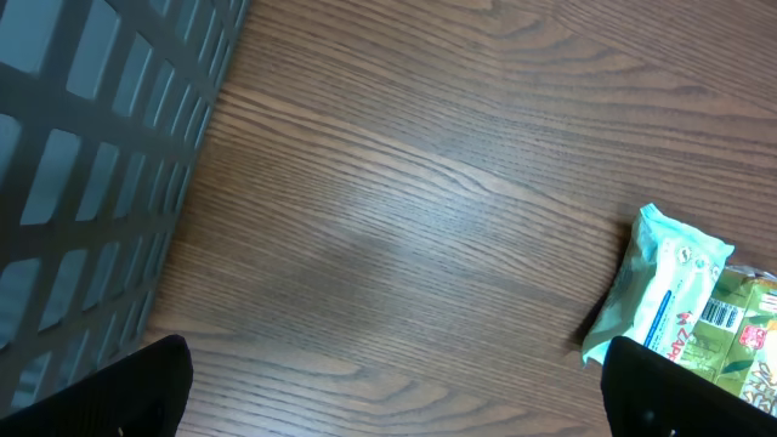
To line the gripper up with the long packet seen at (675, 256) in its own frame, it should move 20.0 centimeters to the right and 7.1 centimeters down.
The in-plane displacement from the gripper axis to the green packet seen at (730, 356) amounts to 25.3 centimeters to the right and 14.7 centimeters down.
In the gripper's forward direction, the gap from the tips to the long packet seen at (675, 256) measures 16.4 centimeters.
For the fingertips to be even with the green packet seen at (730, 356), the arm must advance 14.6 centimeters.
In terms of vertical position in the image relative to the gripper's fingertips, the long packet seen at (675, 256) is further up.
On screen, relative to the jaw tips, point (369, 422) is lower.
